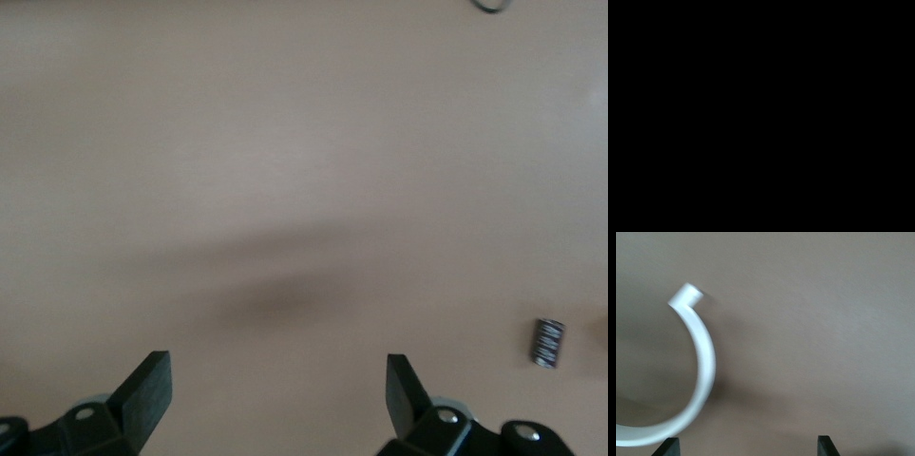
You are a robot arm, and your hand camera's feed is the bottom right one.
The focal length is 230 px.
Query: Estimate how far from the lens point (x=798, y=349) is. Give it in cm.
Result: 23.9 cm
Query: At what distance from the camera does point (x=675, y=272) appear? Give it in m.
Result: 0.222 m
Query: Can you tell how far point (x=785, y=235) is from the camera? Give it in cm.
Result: 22.5 cm
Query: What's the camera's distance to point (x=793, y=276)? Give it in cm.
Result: 23.0 cm
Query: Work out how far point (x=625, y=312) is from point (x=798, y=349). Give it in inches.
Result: 6.8 in
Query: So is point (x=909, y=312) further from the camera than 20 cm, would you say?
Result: yep
